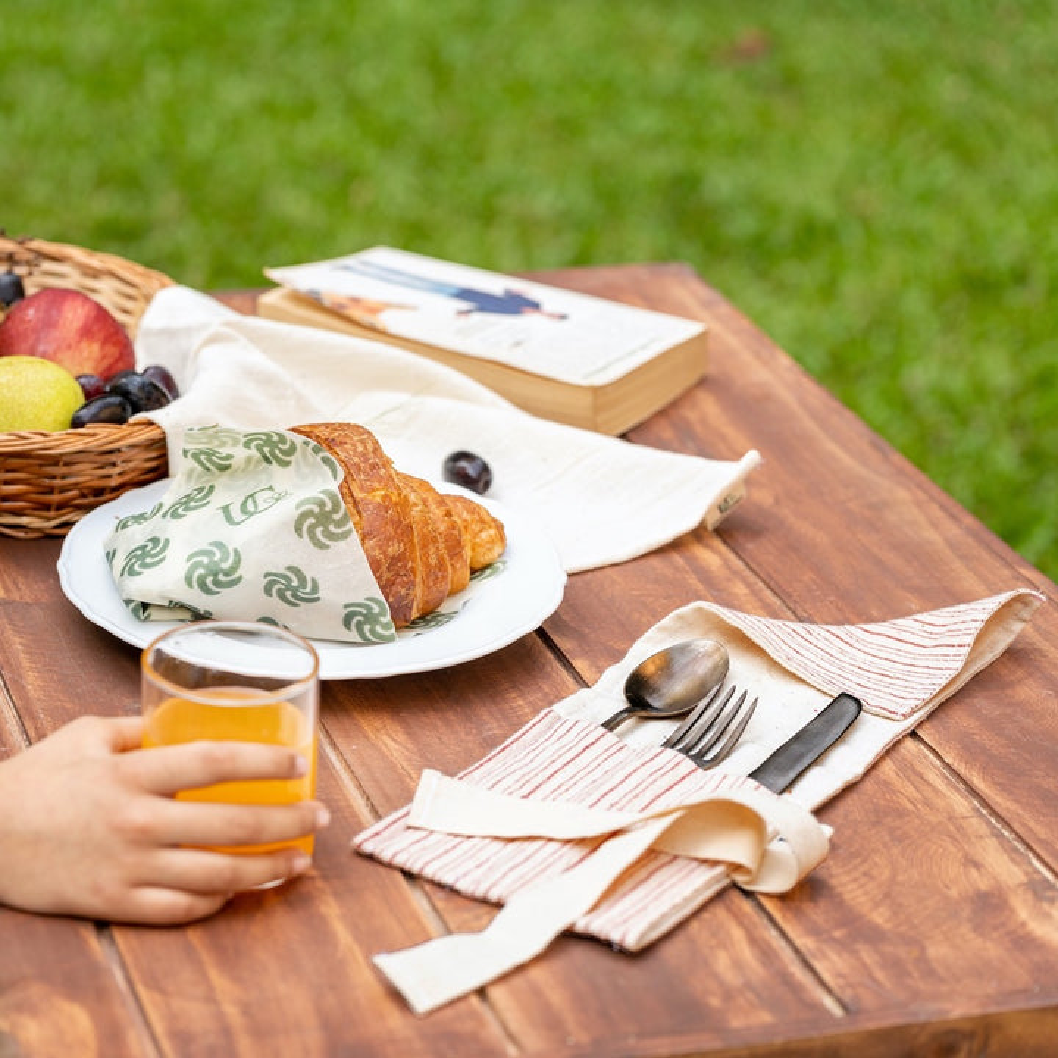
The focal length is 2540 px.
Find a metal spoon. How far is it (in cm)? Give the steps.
Location: (672, 681)
Edge pixels: (603, 722), (725, 650)
Span in pixels = sqrt((725 - 603)^2 + (722 - 650)^2) = 142 px
True span ≈ 6.1 cm
Depth = focal length * true span / span in pixels = 2540 * 6.1 / 142 = 109.1 cm
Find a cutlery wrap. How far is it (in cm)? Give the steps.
Location: (664, 783)
Edge pixels: (376, 960), (1041, 595)
Span in pixels = sqrt((1041 - 376)^2 + (960 - 595)^2) = 759 px
True span ≈ 30.9 cm
Depth = focal length * true span / span in pixels = 2540 * 30.9 / 759 = 103.4 cm
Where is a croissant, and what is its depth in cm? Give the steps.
Location: (407, 523)
Edge pixels: (319, 423), (462, 588)
Span in pixels = sqrt((462 - 319)^2 + (588 - 423)^2) = 218 px
True span ≈ 9.8 cm
Depth = focal length * true span / span in pixels = 2540 * 9.8 / 218 = 114.2 cm
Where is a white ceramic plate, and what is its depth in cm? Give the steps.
Location: (412, 648)
Edge pixels: (59, 578), (553, 609)
Span in pixels = sqrt((553 - 59)^2 + (609 - 578)^2) = 495 px
True span ≈ 22.3 cm
Depth = focal length * true span / span in pixels = 2540 * 22.3 / 495 = 114.4 cm
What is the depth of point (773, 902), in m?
0.976
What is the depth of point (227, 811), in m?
0.938
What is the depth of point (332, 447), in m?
1.146
